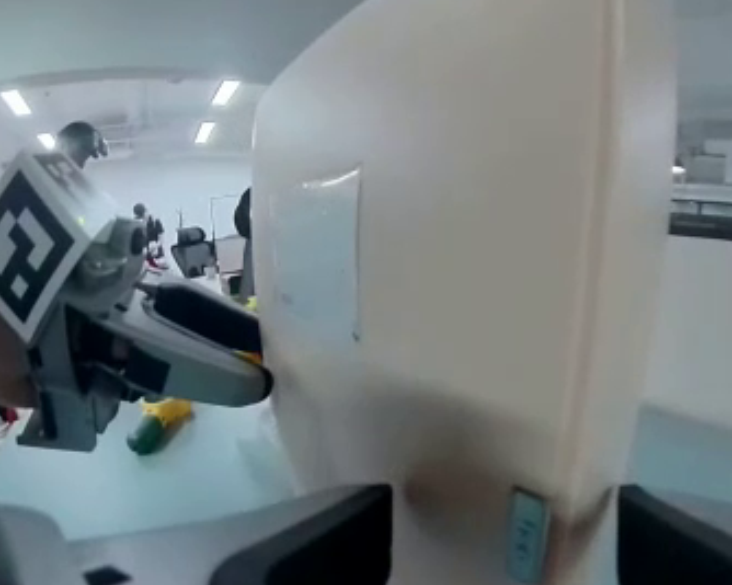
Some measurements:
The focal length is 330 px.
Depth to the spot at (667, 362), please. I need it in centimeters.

27.5 cm

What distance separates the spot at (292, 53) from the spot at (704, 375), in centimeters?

313.6 cm

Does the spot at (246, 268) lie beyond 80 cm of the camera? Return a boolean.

true

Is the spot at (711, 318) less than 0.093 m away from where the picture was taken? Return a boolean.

false

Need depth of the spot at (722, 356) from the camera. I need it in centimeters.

21.6 cm

